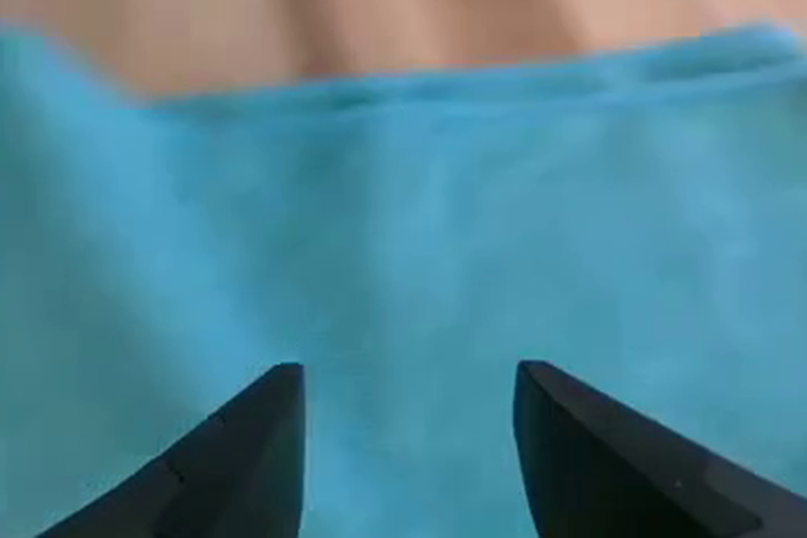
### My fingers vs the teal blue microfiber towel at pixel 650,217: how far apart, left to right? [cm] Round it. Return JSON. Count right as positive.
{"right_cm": 7}

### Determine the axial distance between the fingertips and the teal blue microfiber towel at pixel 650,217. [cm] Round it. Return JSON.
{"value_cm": 10}

